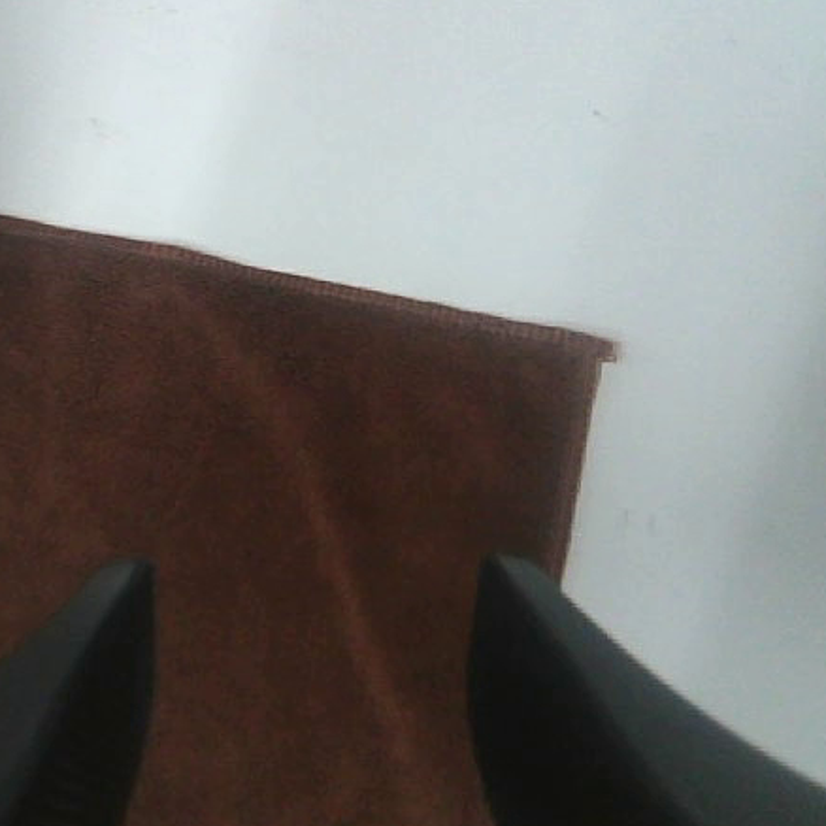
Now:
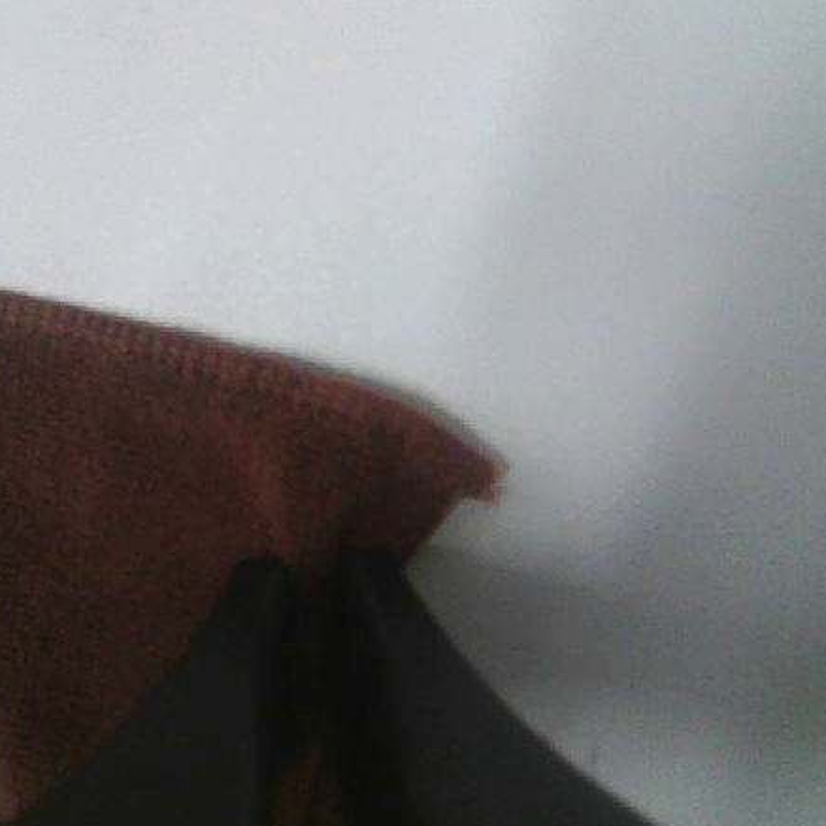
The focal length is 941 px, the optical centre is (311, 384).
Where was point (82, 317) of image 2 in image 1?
[383, 296]
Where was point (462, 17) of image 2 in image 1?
[569, 151]
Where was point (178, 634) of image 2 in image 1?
[421, 453]
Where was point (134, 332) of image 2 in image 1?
[411, 304]
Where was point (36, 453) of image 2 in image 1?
[350, 362]
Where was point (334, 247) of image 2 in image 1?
[506, 258]
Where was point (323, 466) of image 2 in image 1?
[500, 364]
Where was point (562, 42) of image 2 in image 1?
[617, 162]
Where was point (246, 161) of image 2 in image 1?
[462, 217]
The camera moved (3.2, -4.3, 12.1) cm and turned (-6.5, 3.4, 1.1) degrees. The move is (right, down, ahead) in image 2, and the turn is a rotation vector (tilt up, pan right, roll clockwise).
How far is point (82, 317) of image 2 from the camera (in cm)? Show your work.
Same point in image 1: (383, 296)
Lens distortion: small
With the camera's turn undone = (383, 296) rotated by (6.5, -3.4, -1.1) degrees = (325, 186)
Disparity in x = 325 - 82 = 243 px
Pixels from centre = 325 - 311 = 14 px
Depth = (focal length · move right - pixels from centre · move ahead) / disparity = (941 · 3.2 - 14 · 12.1) / 243 = (3011.2 - 169.4) / 243 = 2841.8 / 243 = 11.7 cm
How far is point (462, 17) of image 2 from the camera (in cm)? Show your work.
Same point in image 1: (569, 151)
Lens distortion: small
With the camera's turn undone = (569, 151) rotated by (6.5, -3.4, -1.1) degrees = (512, 34)
Disparity in x = 512 - 462 = 50 px
Pixels from centre = 512 - 311 = 201 px
Depth = (focal length · move right - pixels from centre · move ahead) / disparity = (941 · 3.2 - 201 · 12.1) / 50 = (3011.2 - 2432.1) / 50 = 579.1 / 50 = 11.6 cm
